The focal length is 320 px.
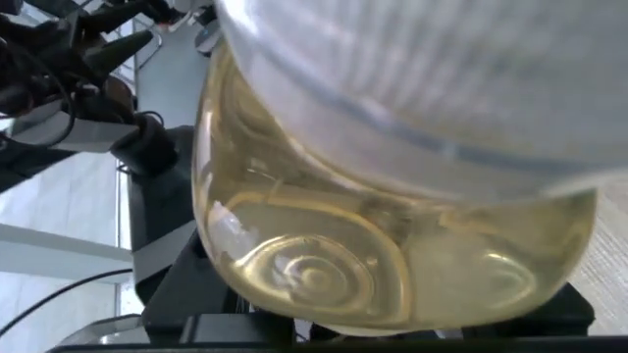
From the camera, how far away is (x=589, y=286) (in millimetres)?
282

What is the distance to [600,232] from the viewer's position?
11.63 inches

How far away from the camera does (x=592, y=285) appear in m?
0.282

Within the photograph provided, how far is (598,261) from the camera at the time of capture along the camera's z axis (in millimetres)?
289
